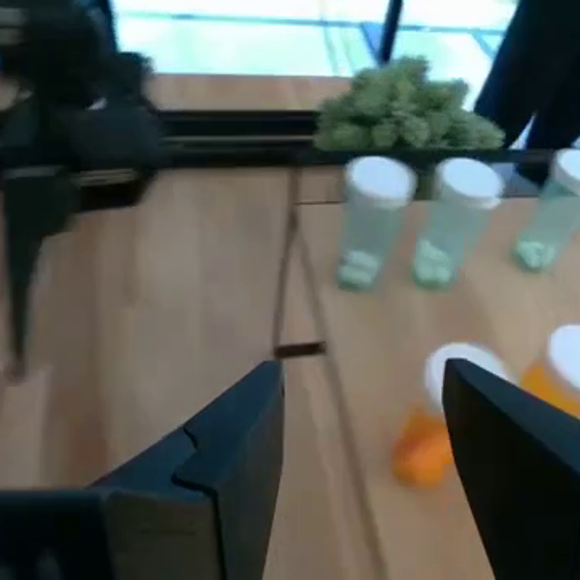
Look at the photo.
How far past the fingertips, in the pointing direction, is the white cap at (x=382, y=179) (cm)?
About 11.7 cm along the axis.

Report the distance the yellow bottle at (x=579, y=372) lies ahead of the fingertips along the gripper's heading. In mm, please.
Something like 46 mm.

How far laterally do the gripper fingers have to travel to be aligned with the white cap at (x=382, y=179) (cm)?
It comes to 1.3 cm right.

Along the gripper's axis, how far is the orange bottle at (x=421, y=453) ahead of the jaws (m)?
0.055 m or so.

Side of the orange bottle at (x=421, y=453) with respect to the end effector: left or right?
Looks like right.

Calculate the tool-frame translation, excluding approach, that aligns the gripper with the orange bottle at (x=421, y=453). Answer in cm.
Go 2.4 cm right and 6.2 cm down.

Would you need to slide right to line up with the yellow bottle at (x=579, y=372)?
Yes

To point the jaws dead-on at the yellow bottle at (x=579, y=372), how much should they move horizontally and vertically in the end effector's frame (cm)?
It's 6.8 cm right and 2.5 cm down.

